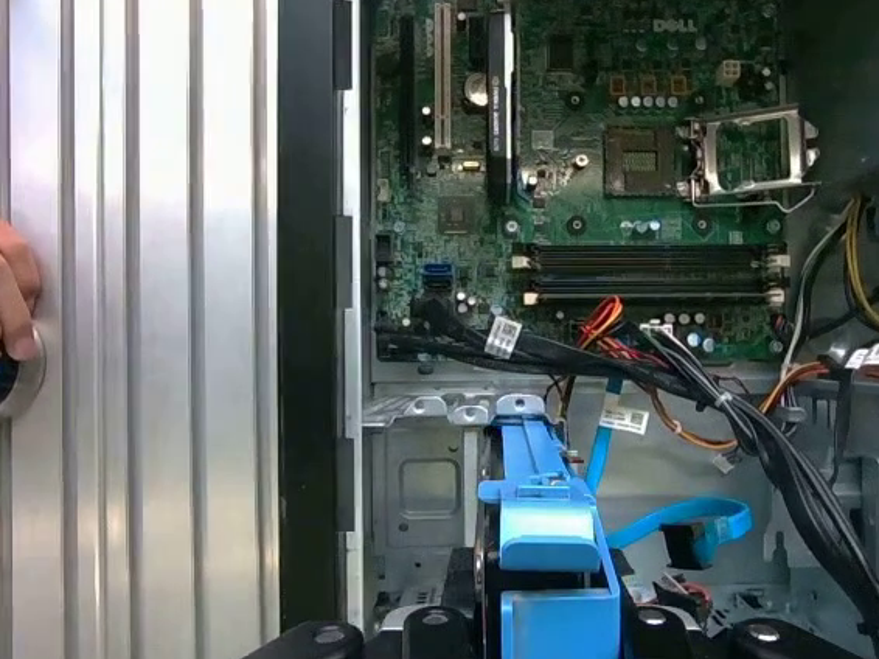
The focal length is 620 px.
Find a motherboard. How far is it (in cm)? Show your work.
Location: (547, 90)
Edges: (376, 160), (786, 160)
Size in pixels = 786 - 376 = 410 px
Real size ≈ 24.2 cm
Distance = focal length × real size / size in pixels = 620 × 24.2 / 410 = 36.6 cm
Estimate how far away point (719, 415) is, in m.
0.377
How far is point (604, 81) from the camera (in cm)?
36.9
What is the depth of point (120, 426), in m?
0.378
